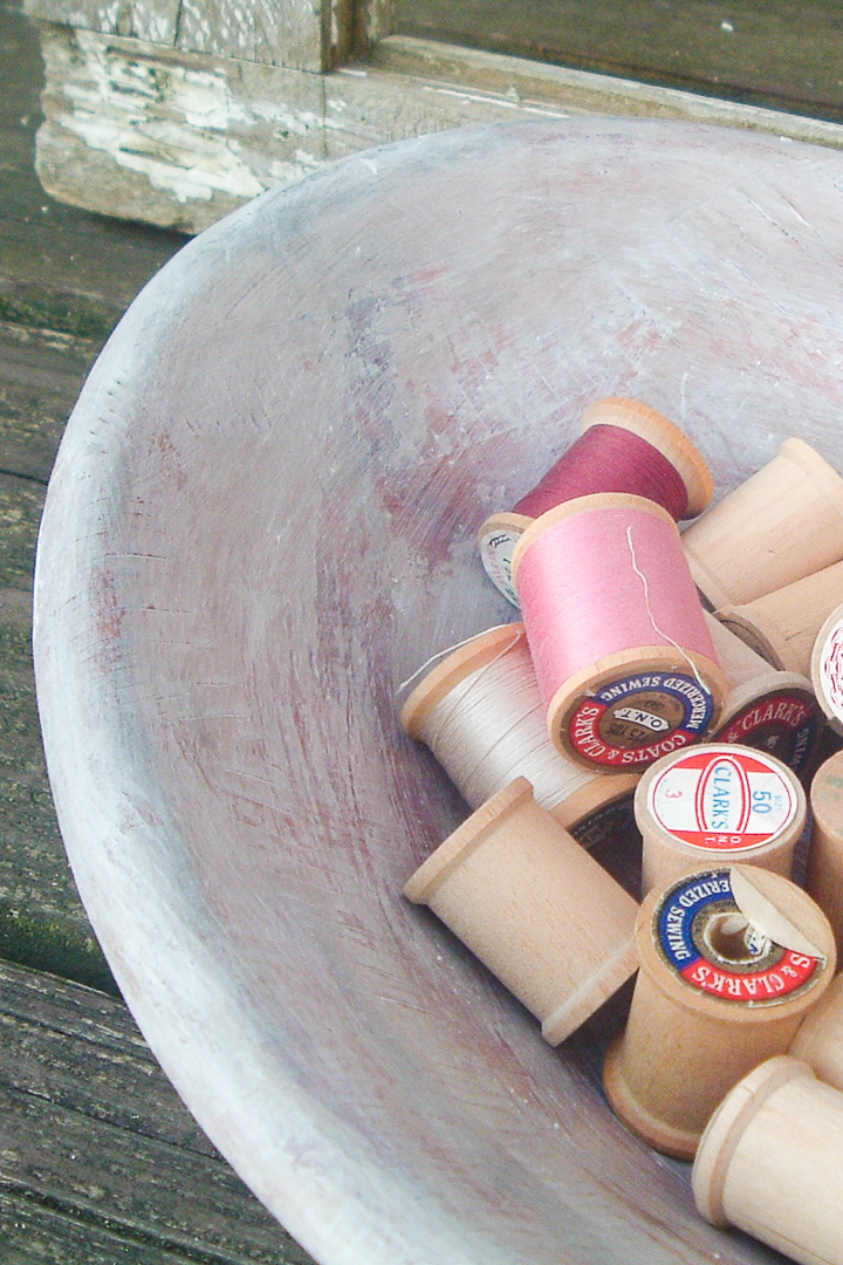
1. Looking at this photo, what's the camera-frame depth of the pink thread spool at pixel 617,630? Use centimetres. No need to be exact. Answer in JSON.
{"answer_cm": 30}
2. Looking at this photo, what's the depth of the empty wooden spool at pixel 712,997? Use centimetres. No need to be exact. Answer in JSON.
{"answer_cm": 26}
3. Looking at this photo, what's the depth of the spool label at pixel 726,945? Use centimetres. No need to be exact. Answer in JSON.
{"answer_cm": 27}
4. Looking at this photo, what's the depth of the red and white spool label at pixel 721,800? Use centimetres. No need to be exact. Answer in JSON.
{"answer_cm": 29}
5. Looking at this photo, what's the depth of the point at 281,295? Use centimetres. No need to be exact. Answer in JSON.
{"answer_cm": 31}
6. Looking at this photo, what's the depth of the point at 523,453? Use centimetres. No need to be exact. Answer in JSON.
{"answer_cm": 36}
